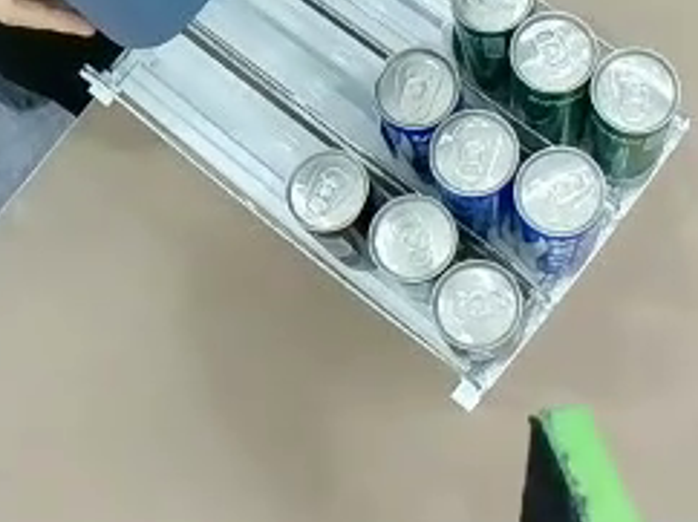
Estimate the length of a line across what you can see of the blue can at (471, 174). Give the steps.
True size ≈ 4.6 cm
Endpoints: (434, 174), (514, 174)
Size in the image = 514 - 434 = 80 px
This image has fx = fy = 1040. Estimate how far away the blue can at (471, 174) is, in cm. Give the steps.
Depth = focal length × true size / size in the image = 1040 × 4.6 / 80 = 59.8 cm
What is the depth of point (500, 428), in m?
0.658
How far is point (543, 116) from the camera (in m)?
0.617
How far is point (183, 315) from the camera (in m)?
0.740
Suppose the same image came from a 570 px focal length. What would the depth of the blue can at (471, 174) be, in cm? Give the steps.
Depth = focal length × true size / size in the image = 570 × 4.6 / 80 = 32.8 cm
